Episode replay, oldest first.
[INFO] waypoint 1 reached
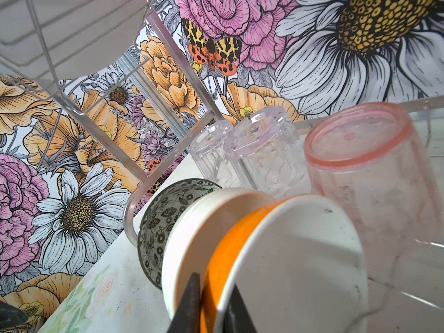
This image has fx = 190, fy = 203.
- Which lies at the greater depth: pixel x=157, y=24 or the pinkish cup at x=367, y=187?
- Pixel x=157, y=24.
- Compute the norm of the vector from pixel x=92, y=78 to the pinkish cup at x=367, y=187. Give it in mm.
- 756 millimetres.
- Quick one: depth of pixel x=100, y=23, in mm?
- 149 millimetres.
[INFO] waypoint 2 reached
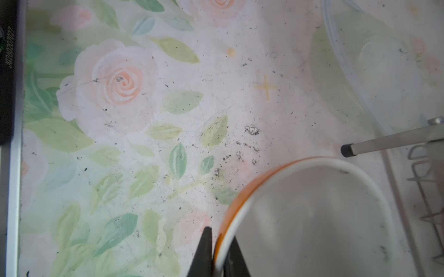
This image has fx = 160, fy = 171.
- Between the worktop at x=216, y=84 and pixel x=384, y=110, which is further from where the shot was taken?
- Pixel x=384, y=110.
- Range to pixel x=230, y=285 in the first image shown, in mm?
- 68 millimetres.
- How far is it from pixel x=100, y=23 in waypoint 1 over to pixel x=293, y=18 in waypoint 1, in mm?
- 274 millimetres.
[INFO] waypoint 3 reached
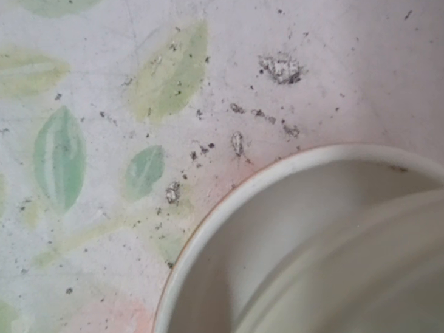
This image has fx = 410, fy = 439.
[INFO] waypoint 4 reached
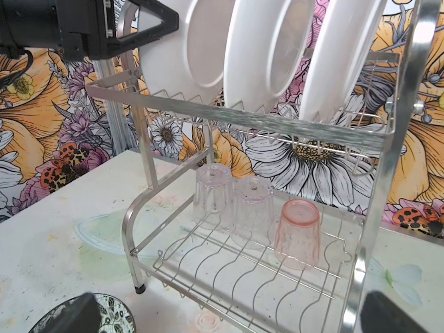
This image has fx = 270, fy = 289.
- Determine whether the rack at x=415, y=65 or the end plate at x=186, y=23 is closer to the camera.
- The rack.
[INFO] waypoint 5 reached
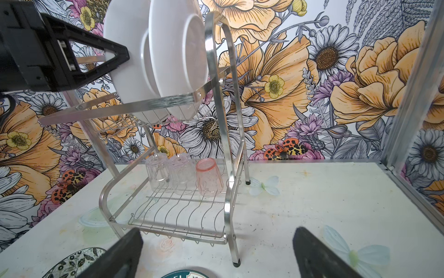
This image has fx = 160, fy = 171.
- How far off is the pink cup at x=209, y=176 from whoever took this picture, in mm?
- 400 millimetres.
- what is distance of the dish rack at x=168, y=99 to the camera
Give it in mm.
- 181 millimetres.
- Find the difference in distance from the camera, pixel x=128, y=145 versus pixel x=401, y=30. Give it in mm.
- 426 millimetres.
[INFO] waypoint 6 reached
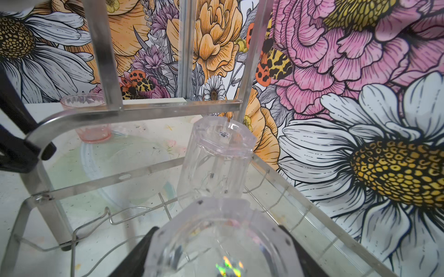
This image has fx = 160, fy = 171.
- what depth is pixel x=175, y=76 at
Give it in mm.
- 624 millimetres.
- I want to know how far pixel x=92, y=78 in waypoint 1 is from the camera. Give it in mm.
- 595 millimetres.
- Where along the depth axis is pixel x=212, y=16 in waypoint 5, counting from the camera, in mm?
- 210 millimetres.
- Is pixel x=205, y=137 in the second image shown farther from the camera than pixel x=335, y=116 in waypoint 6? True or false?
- False.
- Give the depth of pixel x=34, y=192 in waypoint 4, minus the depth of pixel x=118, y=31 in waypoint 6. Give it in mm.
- 281 millimetres.
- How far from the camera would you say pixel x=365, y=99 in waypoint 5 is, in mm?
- 451 millimetres.
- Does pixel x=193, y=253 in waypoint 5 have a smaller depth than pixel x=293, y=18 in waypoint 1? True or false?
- False.
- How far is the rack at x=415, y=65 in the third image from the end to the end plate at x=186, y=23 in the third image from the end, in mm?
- 207 millimetres.
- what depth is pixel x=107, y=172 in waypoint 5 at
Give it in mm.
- 766 millimetres.
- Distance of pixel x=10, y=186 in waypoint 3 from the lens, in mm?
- 155 millimetres.
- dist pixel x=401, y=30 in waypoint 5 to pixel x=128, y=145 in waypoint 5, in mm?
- 1018 millimetres.
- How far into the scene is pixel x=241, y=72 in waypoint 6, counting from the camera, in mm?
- 396 millimetres.
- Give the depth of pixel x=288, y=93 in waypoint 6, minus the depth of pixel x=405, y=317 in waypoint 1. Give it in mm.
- 156 millimetres.
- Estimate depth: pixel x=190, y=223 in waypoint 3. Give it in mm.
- 166 millimetres.
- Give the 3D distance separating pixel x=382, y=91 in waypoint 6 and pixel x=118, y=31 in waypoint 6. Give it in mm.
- 630 millimetres.
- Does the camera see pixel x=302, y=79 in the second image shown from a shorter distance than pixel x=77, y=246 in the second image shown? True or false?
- False.
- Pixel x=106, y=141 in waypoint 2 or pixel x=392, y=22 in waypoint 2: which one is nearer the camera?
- Pixel x=106, y=141 in waypoint 2.
